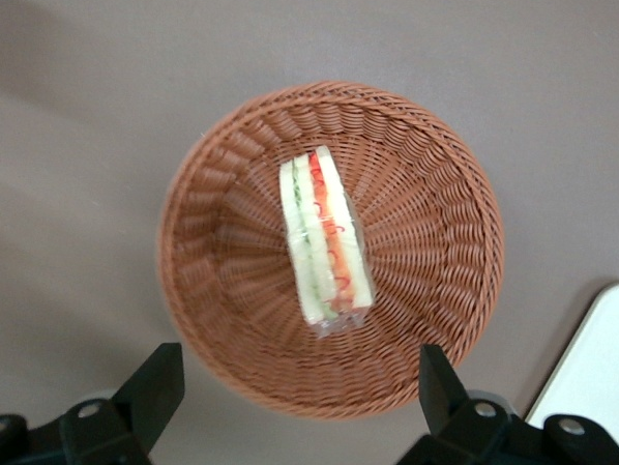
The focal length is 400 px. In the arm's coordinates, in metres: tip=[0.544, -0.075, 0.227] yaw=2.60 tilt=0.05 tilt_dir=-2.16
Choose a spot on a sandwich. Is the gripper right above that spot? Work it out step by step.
Sandwich: at (324, 242)
Spot straight below the gripper: (314, 280)
Offset right in the picture: about 0.006 m
Offset up in the picture: about 0.025 m
Picture right, in the arm's axes = (cos(yaw), sin(yaw)) = (cos(2.60), sin(2.60)) = (-0.857, 0.516)
Picture up, in the arm's axes = (-sin(yaw), cos(yaw)) = (-0.516, -0.857)
Move = offset right * picture right + offset up * picture up = 0.006 * (-0.857, 0.516) + 0.025 * (-0.516, -0.857) = (-0.018, -0.018) m
Target = tip + move = (0.544, -0.075) + (-0.018, -0.018) = (0.526, -0.093) m
Distance to move = sqrt((-0.018)^2 + (-0.018)^2) = 0.025 m
Lined up (within 0.02 m)? 0.025 >= 0.02, so no
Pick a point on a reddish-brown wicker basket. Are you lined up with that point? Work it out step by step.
Reddish-brown wicker basket: at (435, 207)
Spot straight below the gripper: (314, 280)
Offset right in the picture: about 0.108 m
Offset up in the picture: about 0.040 m
Picture right, in the arm's axes = (cos(yaw), sin(yaw)) = (cos(2.60), sin(2.60)) = (-0.857, 0.516)
Picture up, in the arm's axes = (-sin(yaw), cos(yaw)) = (-0.516, -0.857)
Move = offset right * picture right + offset up * picture up = 0.108 * (-0.857, 0.516) + 0.040 * (-0.516, -0.857) = (-0.113, 0.021) m
Target = tip + move = (0.544, -0.075) + (-0.113, 0.021) = (0.431, -0.054) m
Distance to move = sqrt((-0.113)^2 + 0.021^2) = 0.115 m
Lined up (within 0.02 m)? 0.115 >= 0.02, so no
